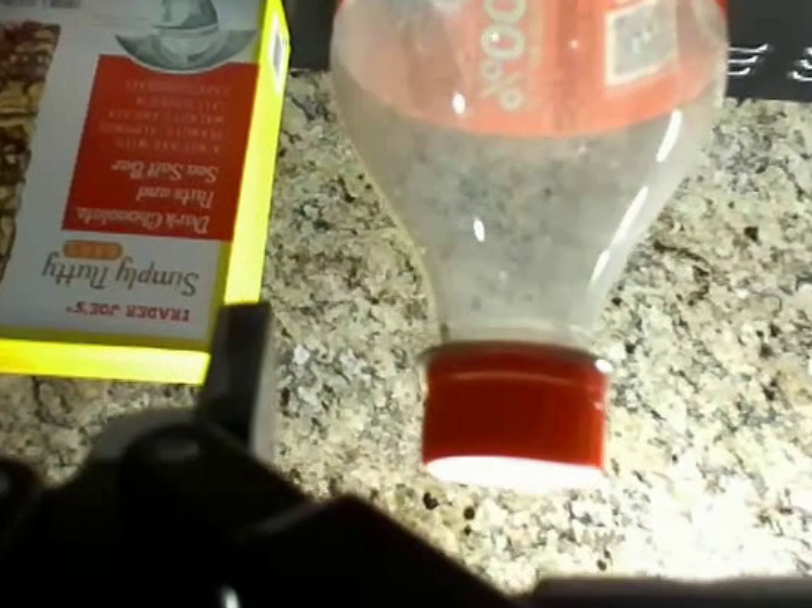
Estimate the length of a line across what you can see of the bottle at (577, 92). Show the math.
True span ≈ 6.6 cm
Edges: (335, 92), (722, 92)
Apparent span = 722 - 335 = 387 px
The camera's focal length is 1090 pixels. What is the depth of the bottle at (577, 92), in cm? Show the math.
Depth = focal length × true span / apparent span = 1090 × 6.6 / 387 = 18.6 cm
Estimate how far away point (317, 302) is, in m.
0.536
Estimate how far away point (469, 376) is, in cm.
17.0
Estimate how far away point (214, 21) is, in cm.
42.6
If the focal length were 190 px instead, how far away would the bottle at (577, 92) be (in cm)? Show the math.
Depth = focal length × true span / apparent span = 190 × 6.6 / 387 = 3.2 cm
